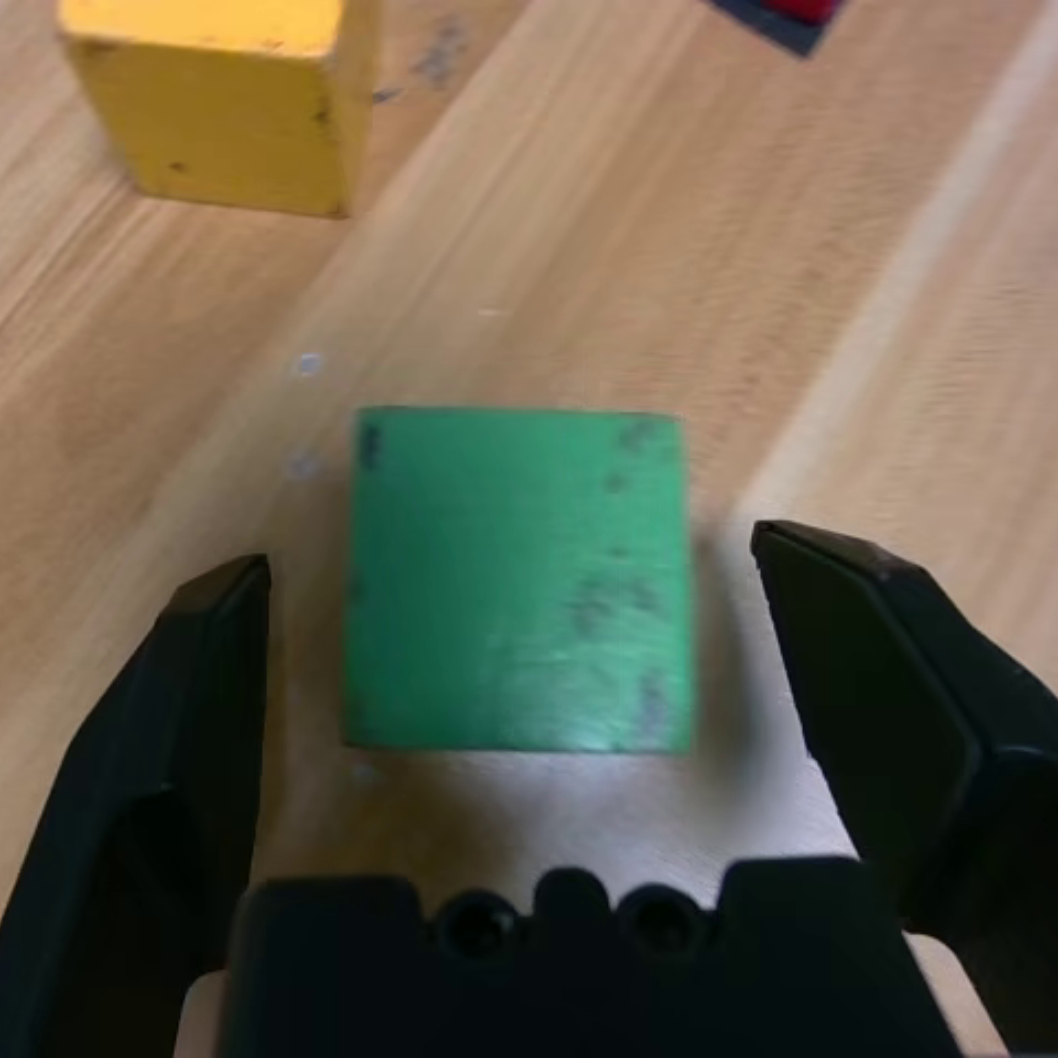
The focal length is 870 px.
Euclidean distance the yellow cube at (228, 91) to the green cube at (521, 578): 3.2 in
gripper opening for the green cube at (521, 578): 1.7 in
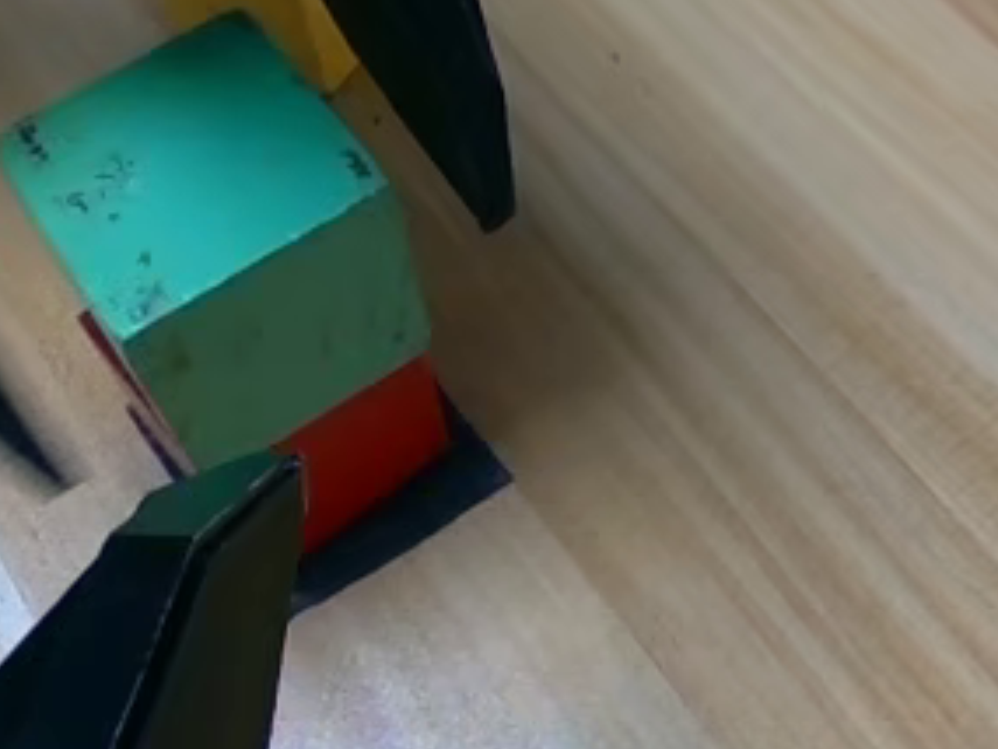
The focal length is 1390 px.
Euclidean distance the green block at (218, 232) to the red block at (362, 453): 2.2 in
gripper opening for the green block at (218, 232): 1.7 in
